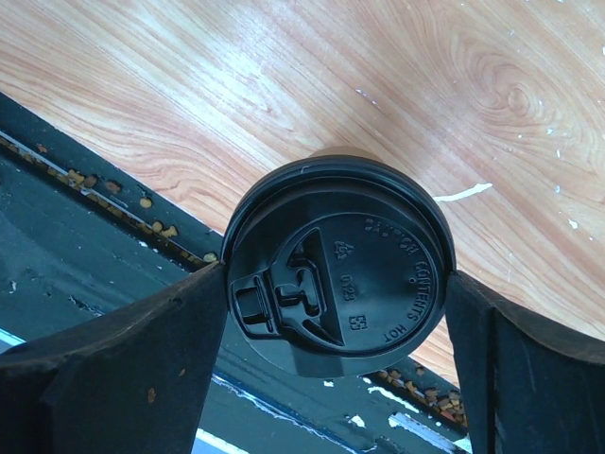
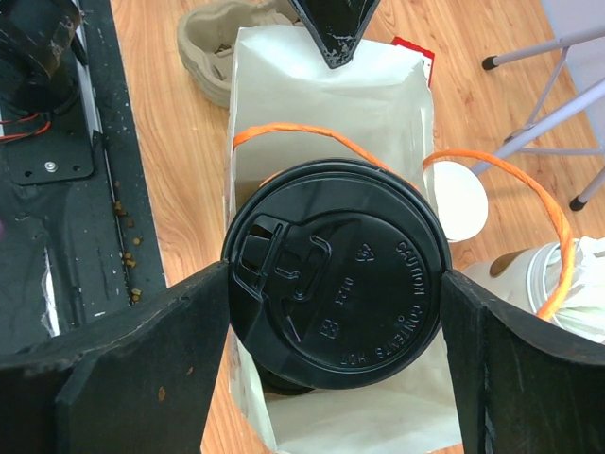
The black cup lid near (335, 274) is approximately 7.7 centimeters in width.
